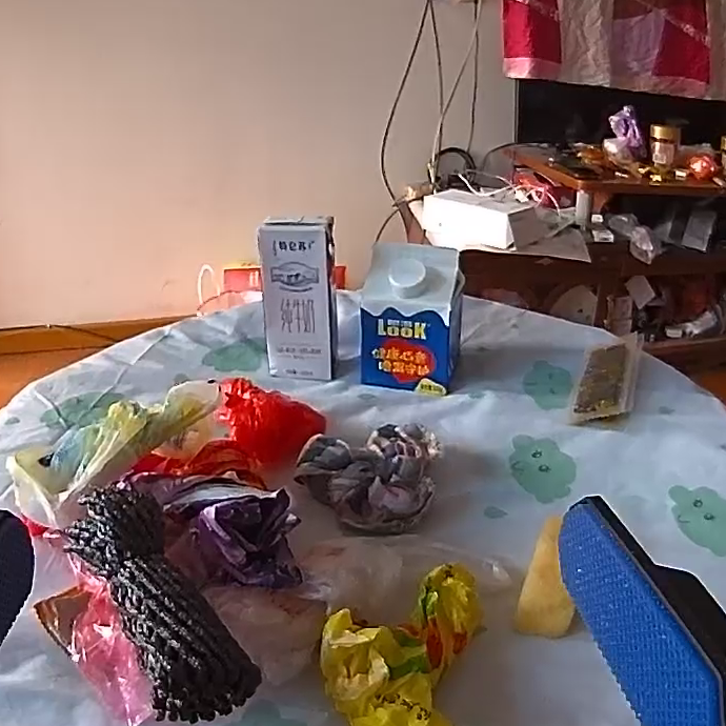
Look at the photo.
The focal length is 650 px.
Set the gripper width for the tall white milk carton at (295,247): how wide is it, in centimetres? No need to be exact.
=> 6 centimetres
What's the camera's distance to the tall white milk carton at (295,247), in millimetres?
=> 497 millimetres
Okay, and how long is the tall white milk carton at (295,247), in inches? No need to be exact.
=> 5 inches
